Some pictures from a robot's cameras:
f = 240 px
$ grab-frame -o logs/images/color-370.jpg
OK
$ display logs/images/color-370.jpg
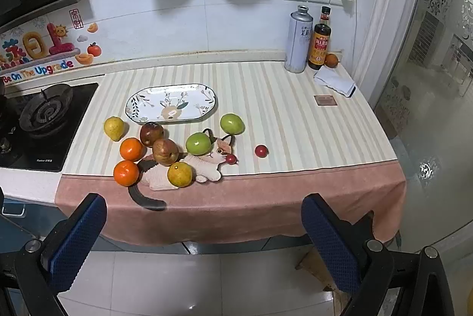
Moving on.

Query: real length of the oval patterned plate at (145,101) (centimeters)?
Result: 29.4
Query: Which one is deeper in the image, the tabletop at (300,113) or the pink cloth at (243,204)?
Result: tabletop
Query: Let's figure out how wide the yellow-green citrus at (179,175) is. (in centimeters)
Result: 6.2
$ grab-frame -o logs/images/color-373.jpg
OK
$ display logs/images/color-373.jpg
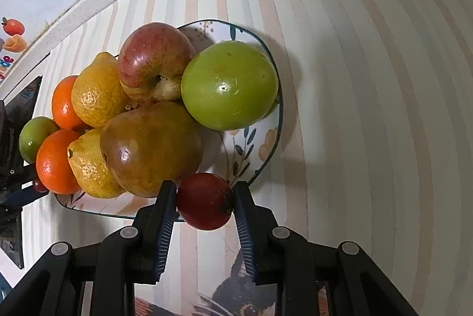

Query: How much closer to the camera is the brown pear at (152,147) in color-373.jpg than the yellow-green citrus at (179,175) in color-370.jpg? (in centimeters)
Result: 39.8
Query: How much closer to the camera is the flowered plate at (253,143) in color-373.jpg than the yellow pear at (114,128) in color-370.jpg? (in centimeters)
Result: 48.4
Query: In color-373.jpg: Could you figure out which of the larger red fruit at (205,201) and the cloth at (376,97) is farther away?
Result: cloth
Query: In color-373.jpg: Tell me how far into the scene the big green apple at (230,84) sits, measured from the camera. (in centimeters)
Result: 11.8
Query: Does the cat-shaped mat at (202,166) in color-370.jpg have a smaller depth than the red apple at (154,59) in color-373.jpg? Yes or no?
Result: no
